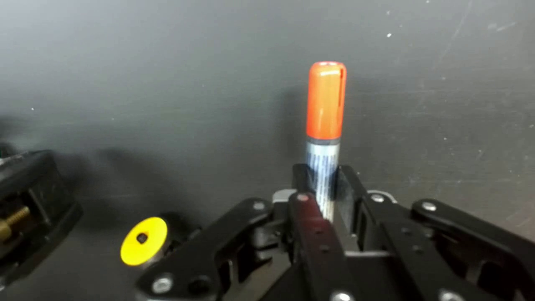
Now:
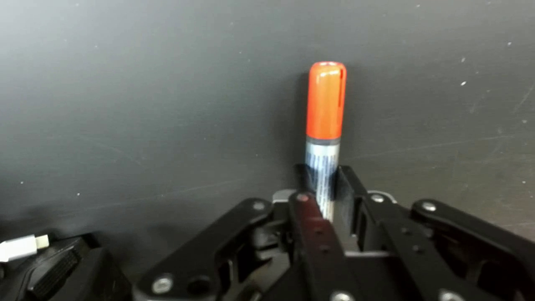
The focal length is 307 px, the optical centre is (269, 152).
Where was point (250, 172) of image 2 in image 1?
[196, 102]
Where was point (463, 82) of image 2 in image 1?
[389, 32]
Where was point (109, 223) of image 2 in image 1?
[59, 142]
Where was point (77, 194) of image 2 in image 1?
[31, 108]
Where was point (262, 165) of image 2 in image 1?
[207, 96]
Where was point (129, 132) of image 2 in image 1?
[84, 50]
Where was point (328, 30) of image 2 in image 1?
out of view
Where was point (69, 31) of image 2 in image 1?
out of view
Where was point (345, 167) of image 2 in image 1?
on the gripper
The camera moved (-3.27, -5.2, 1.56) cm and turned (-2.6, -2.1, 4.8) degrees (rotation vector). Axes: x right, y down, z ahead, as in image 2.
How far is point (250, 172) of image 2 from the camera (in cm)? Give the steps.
In image 1: (196, 102)
Lens distortion: small
Corrected for the turn = (196, 102) rotated by (2.6, 2.1, -4.8) degrees = (203, 94)
Disparity in y = 94 - 172 = -78 px
Pixels from centre = 94 - 152 = -58 px
Depth = (focal length * move down - pixels from centre * move ahead) / disparity = (307 * (-5.2) - (-58) * 1.56) / (-78) = (-1596.4 - (-90.48)) / (-78) = -1505.92 / (-78) = 19.3 cm
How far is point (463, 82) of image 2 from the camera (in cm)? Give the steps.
In image 1: (389, 32)
Lens distortion: small
Corrected for the turn = (389, 32) rotated by (2.6, 2.1, -4.8) degrees = (393, 3)
Disparity in y = 3 - 82 = -79 px
Pixels from centre = 3 - 152 = -149 px
Depth = (focal length * move down - pixels from centre * move ahead) / disparity = (307 * (-5.2) - (-149) * 1.56) / (-79) = (-1596.4 - (-232.44)) / (-79) = -1363.96 / (-79) = 17.3 cm
